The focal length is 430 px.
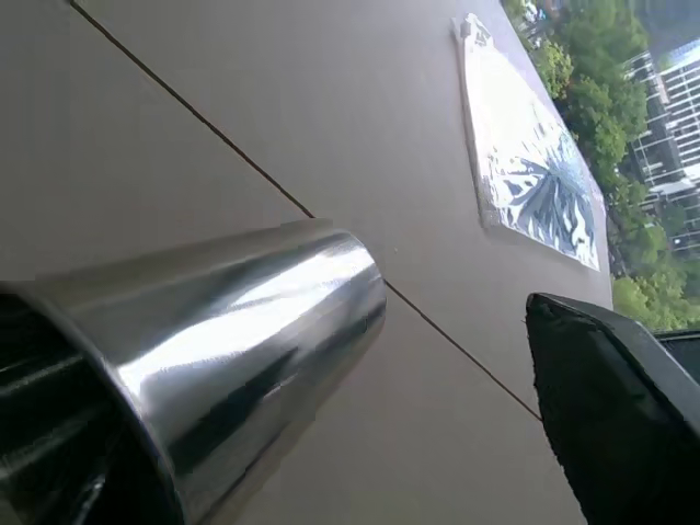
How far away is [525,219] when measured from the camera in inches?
15.07

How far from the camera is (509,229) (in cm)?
35.8

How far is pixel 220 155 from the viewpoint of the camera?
0.158 m

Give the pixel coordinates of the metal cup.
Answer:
(229, 329)

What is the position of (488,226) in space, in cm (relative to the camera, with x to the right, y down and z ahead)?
(10.5, -2.8, 33.0)

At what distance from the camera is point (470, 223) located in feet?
1.025

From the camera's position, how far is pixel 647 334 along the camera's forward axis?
0.225ft

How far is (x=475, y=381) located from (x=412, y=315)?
64 mm

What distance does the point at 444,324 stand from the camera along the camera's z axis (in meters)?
0.243

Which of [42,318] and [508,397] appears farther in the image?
[508,397]

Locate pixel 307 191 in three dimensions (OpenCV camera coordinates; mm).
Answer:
(-18, -31, 188)

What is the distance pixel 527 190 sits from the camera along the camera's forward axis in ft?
1.304

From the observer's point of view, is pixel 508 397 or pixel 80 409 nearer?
pixel 80 409

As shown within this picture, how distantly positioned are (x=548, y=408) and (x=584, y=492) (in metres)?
0.017

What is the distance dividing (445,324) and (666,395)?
0.187 meters

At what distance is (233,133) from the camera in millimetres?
165

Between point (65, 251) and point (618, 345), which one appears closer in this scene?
point (618, 345)
